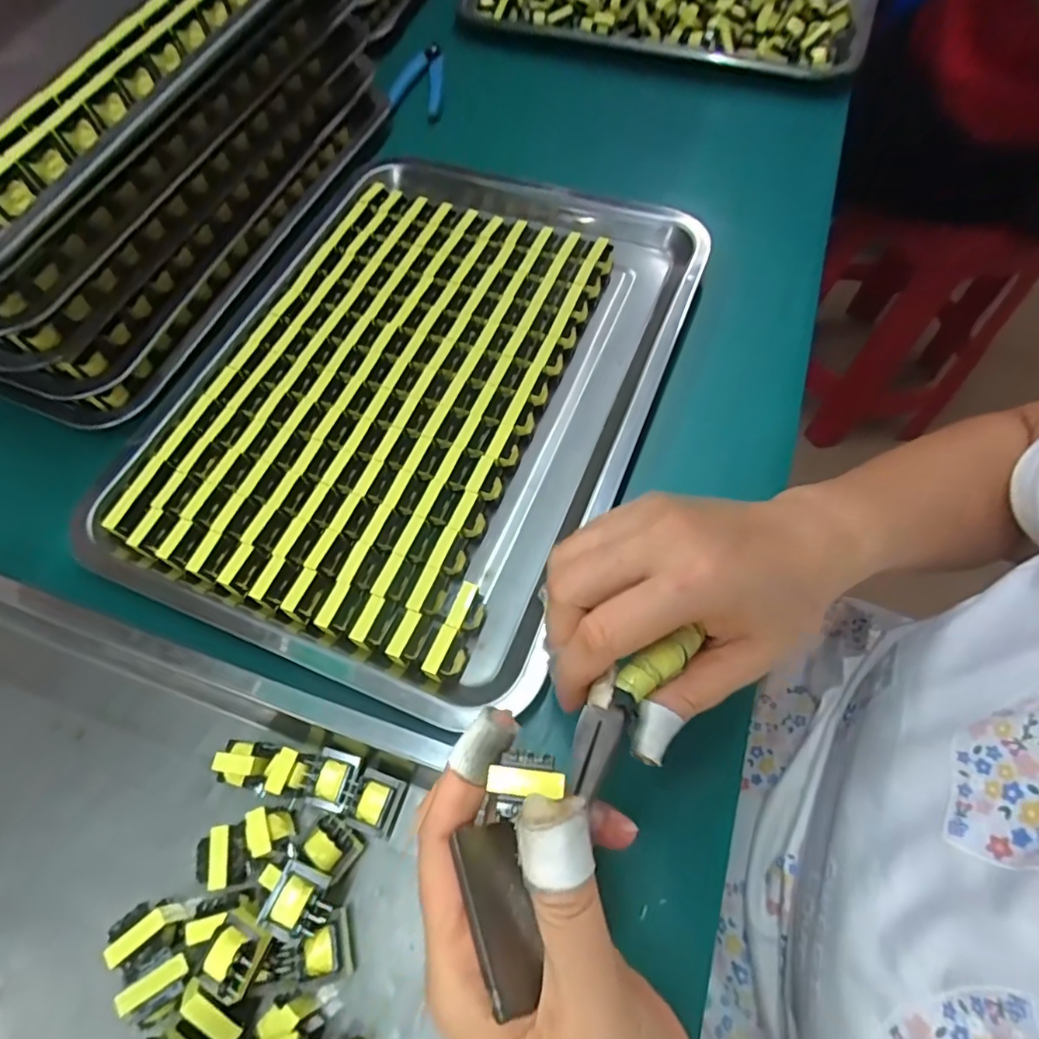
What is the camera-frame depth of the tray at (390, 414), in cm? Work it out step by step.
Edge pixels: (487, 177), (293, 662)
Real span parallel to the image plane ≈ 34.0 cm
Span in the image = √((487 - 293)² + (662 - 177)²) = 522 px
Focal length ≈ 580 px
Depth = focal length × real span / span in the image = 580 × 34.0 / 522 = 37.8 cm
